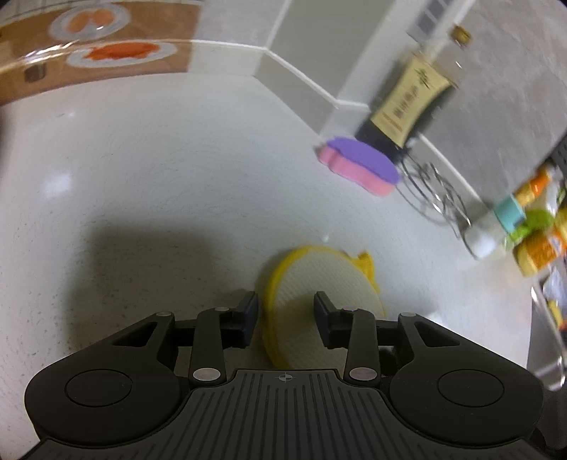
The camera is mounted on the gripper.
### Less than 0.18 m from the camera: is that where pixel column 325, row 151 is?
No.

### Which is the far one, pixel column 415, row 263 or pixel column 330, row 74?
Pixel column 330, row 74.

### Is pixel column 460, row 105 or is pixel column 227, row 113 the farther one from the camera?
Pixel column 460, row 105.

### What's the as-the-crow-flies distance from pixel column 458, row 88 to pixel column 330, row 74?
0.250 m.

